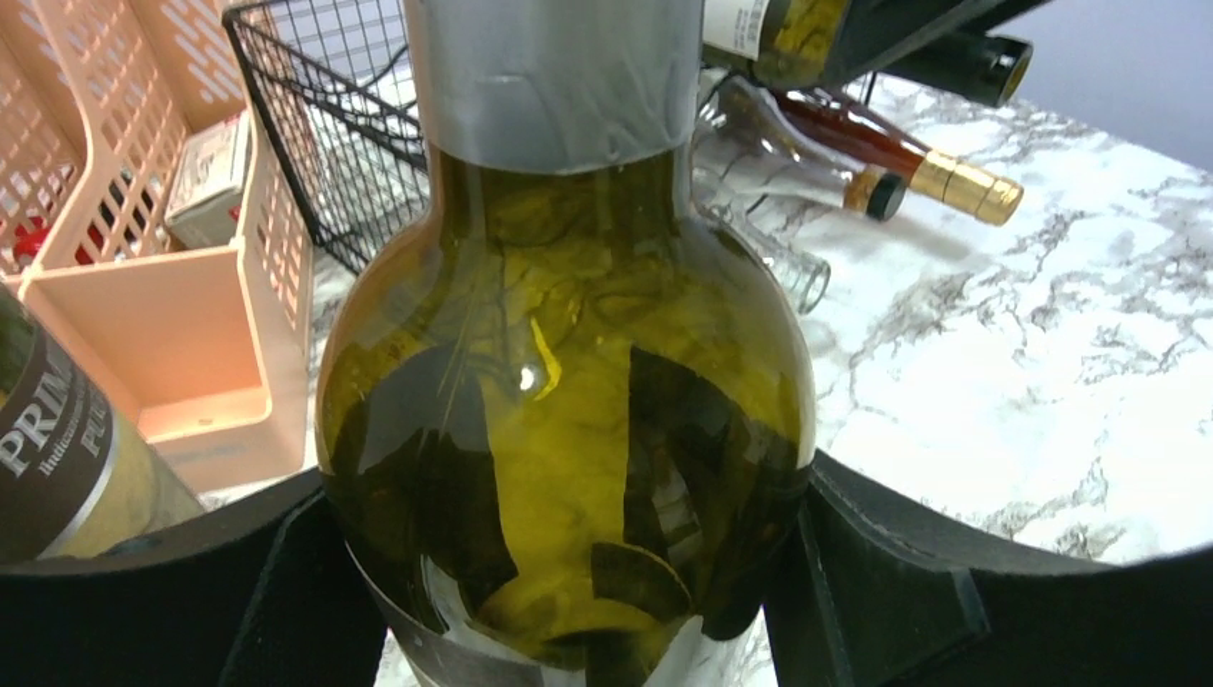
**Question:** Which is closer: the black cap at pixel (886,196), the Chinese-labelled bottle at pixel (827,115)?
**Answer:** The black cap.

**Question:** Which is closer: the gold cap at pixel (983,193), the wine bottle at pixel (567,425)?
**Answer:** The wine bottle.

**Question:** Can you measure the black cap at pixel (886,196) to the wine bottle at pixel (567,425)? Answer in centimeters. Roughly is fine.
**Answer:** About 34 centimeters.

